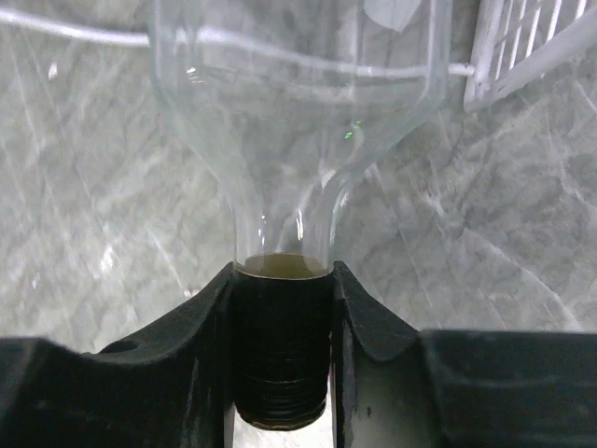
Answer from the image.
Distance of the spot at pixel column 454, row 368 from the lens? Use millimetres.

37 millimetres.

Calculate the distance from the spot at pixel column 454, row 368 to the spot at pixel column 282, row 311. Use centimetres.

8.2 centimetres.

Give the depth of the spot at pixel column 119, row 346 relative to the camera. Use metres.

0.072 metres.

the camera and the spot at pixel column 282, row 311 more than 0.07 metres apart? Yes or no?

Yes.

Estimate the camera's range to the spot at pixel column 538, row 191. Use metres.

0.146 metres.

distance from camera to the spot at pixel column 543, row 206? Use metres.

0.146 metres.

